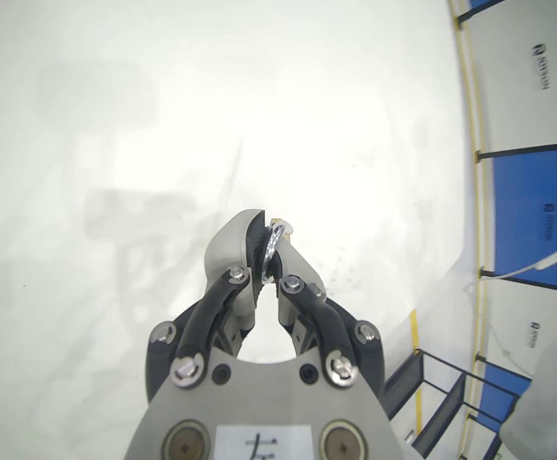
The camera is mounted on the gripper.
Work out how much farther point (467, 299) lies from the camera than point (162, 269) does. Answer in meters. Just the number.
Answer:
2.34
Checking: how far is point (480, 149) from point (457, 404)? Answer in meters. Just the number.
Answer:
2.62
Point (457, 404) — depth? Answer in meters. Just the number.
Answer:
1.58
Camera distance of point (283, 94)? Answer in meters. Just the number.
Answer:
0.20
